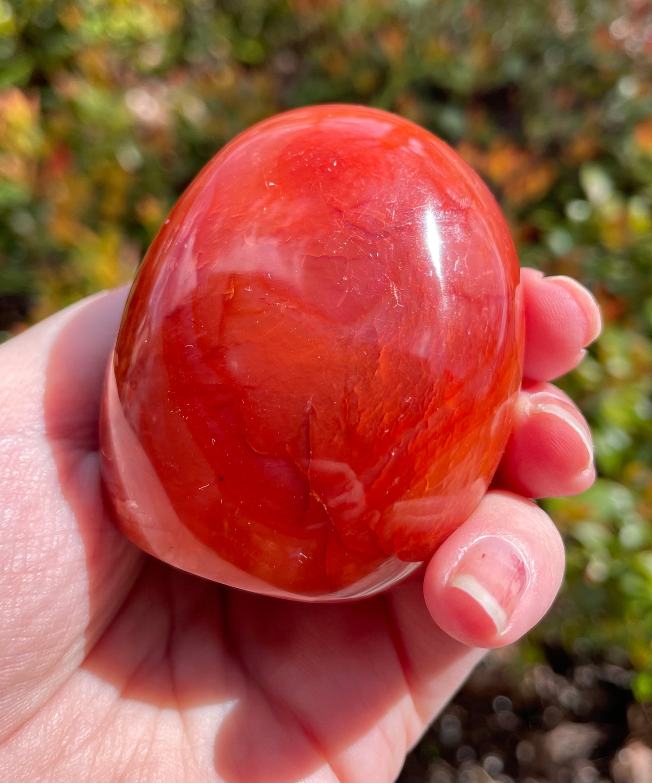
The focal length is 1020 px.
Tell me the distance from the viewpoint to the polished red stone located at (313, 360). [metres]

Around 0.136 m.

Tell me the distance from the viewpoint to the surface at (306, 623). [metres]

Around 0.182 m.

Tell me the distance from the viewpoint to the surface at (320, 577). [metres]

Around 0.145 m.

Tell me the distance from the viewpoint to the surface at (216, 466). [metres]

Around 0.140 m.

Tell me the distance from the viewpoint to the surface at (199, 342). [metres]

Around 0.140 m.

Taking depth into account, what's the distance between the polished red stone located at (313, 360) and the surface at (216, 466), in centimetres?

Around 2.0 cm.

